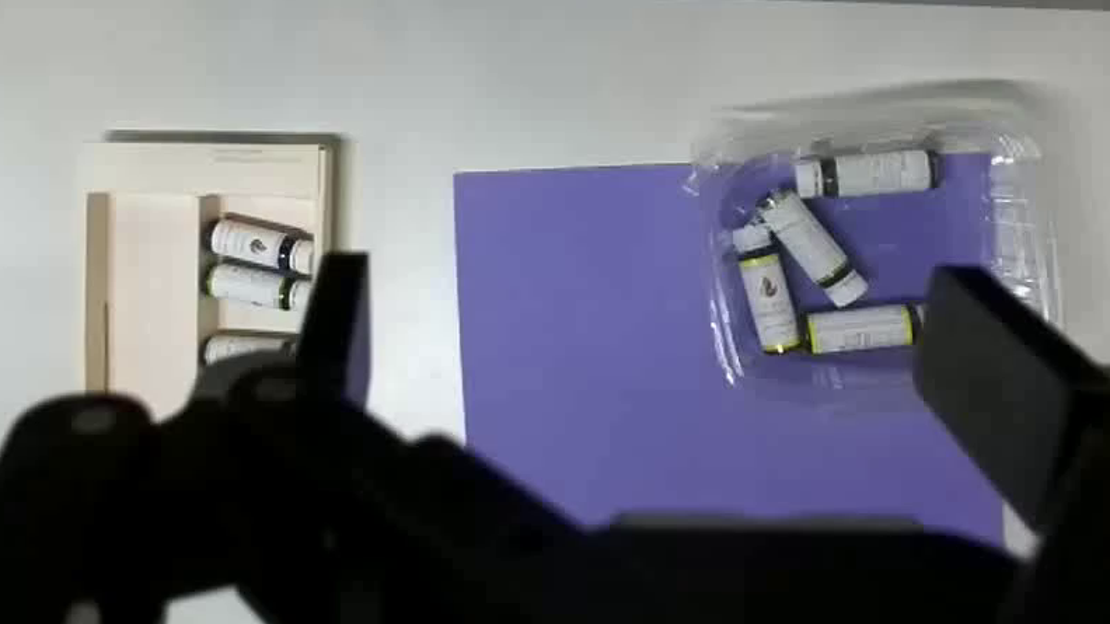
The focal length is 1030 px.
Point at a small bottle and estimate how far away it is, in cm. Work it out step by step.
Location: (805, 237)
Edge pixels: (769, 195), (855, 300)
Size in the image = √((855 - 769)² + (300 - 195)²) = 136 px
True size ≈ 7.9 cm
Depth = focal length × true size / size in the image = 1030 × 7.9 / 136 = 59.8 cm
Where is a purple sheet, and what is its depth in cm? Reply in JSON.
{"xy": [604, 412], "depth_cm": 66.5}
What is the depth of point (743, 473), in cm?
64.5
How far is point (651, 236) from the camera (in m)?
0.654
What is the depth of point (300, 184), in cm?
69.2
